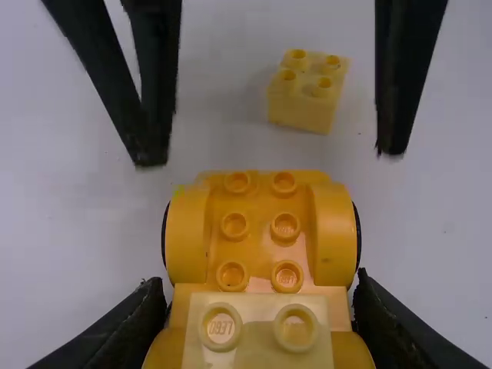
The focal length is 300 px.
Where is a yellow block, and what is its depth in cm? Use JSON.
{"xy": [304, 88], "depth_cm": 13.5}
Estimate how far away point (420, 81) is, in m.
0.068
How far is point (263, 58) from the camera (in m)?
0.176
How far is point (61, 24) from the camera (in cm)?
7.5
